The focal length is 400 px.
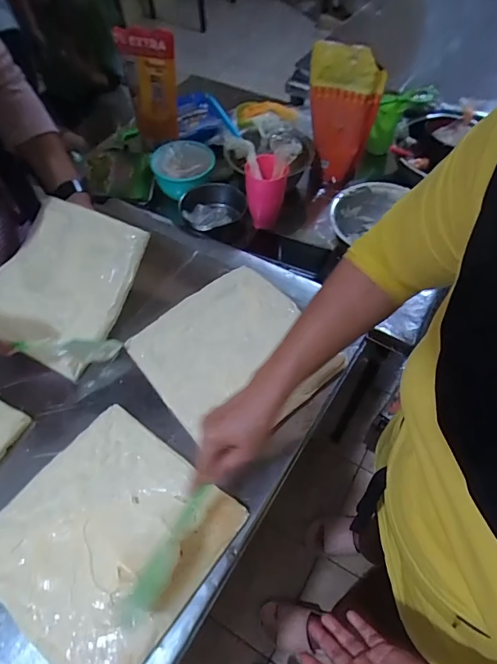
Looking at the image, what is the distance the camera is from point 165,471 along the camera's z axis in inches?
20.04

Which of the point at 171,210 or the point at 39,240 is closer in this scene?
the point at 39,240

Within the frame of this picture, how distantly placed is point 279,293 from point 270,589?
0.897m

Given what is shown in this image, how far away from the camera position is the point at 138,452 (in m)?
0.524

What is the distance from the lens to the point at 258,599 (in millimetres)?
1059

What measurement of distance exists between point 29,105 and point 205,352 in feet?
1.700

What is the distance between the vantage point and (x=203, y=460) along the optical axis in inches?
16.09

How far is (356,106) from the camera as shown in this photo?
0.859 m

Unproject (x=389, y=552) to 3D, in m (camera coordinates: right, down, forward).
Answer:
(0.197, 0.309, 0.532)

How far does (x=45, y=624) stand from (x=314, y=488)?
1.013 meters

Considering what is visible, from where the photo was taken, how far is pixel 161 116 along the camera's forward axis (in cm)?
93.6

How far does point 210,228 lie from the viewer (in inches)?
32.53

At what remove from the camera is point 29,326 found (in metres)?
0.641

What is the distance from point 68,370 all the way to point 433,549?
526 mm

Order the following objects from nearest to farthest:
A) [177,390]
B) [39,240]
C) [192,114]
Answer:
[177,390] → [39,240] → [192,114]

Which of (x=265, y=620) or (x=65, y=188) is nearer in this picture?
(x=65, y=188)

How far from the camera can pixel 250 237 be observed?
85.9cm

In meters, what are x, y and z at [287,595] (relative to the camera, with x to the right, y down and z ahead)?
(0.110, 0.743, 1.061)

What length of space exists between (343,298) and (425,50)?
3.803 feet

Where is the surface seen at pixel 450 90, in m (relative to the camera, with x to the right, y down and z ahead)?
(0.645, -0.761, 1.342)

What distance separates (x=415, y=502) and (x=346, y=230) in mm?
634

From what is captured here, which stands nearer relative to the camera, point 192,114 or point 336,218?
point 336,218

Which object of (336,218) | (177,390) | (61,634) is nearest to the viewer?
(61,634)
